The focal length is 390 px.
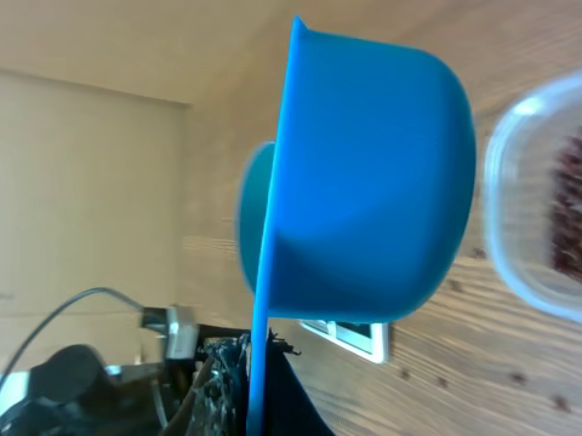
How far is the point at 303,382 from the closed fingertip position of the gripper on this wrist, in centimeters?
46.2

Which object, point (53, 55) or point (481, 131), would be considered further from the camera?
point (53, 55)

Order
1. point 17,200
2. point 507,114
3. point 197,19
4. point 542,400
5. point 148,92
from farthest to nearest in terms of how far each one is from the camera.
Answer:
point 148,92, point 17,200, point 197,19, point 507,114, point 542,400

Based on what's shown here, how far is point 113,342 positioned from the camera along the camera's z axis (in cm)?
106.1

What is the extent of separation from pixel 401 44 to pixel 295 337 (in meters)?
0.38

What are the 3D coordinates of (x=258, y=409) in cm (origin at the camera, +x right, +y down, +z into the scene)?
(-0.6, 3.2, 6.6)

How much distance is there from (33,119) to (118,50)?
34.4 cm

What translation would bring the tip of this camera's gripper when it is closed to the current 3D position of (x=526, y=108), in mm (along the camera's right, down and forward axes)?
(129, -91, 117)

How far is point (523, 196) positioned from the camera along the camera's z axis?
225 millimetres

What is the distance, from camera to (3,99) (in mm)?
961

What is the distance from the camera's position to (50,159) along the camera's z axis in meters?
1.00

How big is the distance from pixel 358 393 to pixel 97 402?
0.26m

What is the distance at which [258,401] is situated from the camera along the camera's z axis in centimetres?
6.7

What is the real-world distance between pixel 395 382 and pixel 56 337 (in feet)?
3.17

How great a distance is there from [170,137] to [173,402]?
908mm

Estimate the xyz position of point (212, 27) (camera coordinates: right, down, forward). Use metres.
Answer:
(-0.151, -0.368, 0.744)

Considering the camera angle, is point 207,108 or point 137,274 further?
point 137,274

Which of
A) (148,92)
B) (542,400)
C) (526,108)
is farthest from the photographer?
(148,92)

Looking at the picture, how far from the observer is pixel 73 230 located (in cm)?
102.3

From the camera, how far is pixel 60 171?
101.4 cm

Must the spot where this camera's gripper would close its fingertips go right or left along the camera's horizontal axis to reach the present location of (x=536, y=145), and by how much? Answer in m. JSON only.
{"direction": "right", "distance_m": 0.139}

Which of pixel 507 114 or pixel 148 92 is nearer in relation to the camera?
pixel 507 114

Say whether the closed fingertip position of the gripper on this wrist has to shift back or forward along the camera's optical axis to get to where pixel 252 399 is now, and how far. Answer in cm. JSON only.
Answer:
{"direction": "back", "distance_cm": 2.8}

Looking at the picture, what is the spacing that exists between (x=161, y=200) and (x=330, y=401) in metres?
0.84

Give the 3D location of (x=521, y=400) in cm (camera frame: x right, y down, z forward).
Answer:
(15.7, 12.5, 28.1)

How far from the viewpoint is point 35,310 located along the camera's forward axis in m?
0.98

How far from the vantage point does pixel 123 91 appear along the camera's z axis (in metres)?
1.07
